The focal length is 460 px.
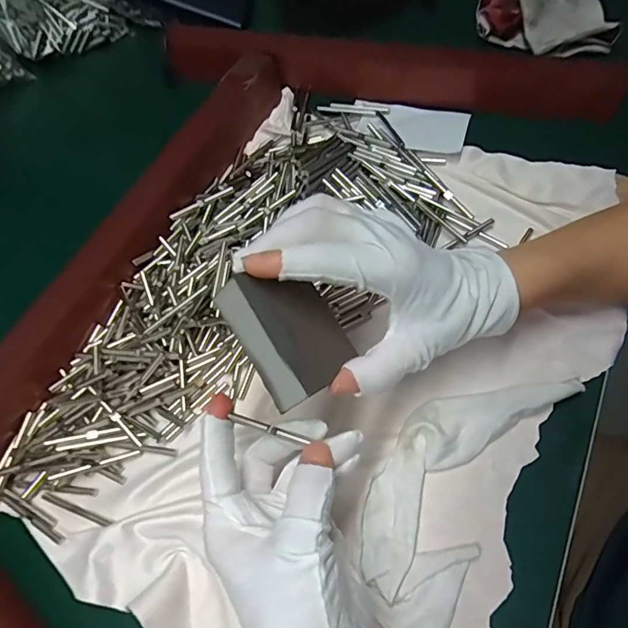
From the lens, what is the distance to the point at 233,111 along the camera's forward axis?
1.301 ft

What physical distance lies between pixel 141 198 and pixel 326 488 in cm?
28.6

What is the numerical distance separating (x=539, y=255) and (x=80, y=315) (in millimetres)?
318

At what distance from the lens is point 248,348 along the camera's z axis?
0.235m

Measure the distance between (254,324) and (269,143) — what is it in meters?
0.247

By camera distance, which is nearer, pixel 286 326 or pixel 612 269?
pixel 286 326

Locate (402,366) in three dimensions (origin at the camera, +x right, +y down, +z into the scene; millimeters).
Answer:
(47, 28, 236)

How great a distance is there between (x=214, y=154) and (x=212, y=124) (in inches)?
0.89

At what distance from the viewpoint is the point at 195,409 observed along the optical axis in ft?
1.047

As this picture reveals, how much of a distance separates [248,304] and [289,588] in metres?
0.126

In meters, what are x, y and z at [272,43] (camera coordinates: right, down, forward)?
(-0.034, -0.235, 0.432)

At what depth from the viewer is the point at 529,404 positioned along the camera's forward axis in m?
0.282

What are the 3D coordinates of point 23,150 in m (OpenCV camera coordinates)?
(-0.293, -0.165, 0.522)

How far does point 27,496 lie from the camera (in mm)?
310

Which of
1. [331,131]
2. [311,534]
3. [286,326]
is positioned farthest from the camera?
[331,131]

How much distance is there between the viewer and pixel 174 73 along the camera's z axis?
0.467 meters

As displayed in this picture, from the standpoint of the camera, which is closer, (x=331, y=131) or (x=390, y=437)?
(x=390, y=437)

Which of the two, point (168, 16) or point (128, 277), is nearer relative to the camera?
point (128, 277)

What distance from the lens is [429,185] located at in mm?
370

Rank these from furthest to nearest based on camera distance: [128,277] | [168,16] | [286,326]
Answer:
[168,16]
[128,277]
[286,326]

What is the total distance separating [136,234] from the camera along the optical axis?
0.378 metres

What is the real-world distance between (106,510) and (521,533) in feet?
0.853

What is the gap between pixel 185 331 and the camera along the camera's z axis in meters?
0.330
